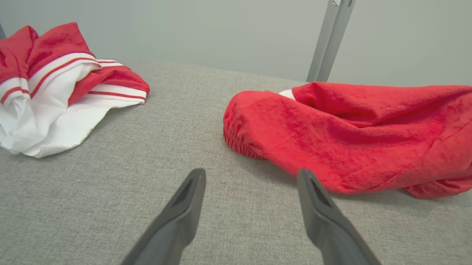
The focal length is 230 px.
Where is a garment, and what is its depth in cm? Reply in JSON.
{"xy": [418, 140], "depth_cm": 18.7}
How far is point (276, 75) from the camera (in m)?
0.73
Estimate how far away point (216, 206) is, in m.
0.18
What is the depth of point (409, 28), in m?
0.63
